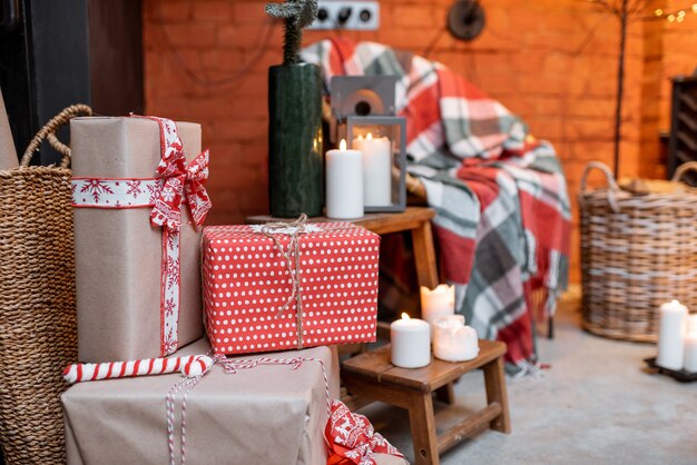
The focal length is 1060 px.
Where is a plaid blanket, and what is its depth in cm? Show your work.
Pixel: (475, 190)
Endpoints: (378, 43), (533, 359)
Size in the image = √((533 - 378)² + (359 - 43)²) = 352 px
Actual size ≈ 90.2 cm
Distance from the camera = focal length · actual size / size in the image = 1060 · 90.2 / 352 = 271.6 cm
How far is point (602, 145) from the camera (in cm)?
350.0
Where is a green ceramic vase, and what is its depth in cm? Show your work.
Pixel: (295, 140)
Endpoints: (294, 65), (295, 216)
Size in the image = √((295 - 294)² + (216 - 65)²) = 151 px
Actual size ≈ 30.0 cm
Distance from the camera = focal length · actual size / size in the image = 1060 · 30.0 / 151 = 210.6 cm
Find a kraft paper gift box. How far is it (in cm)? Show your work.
Pixel: (128, 244)
Endpoints: (119, 117), (135, 357)
Size in the image = √((135 - 119)² + (357 - 117)²) = 241 px
Actual size ≈ 37.7 cm
Distance from the camera = focal length · actual size / size in the image = 1060 · 37.7 / 241 = 165.8 cm
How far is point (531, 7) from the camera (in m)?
3.346
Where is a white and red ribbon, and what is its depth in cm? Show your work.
Pixel: (162, 213)
Endpoints: (148, 117), (173, 353)
Size in the image = √((173 - 148)² + (353 - 117)²) = 237 px
Actual size ≈ 37.9 cm
Distance from the camera = focal length · actual size / size in the image = 1060 · 37.9 / 237 = 169.5 cm
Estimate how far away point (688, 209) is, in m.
2.758
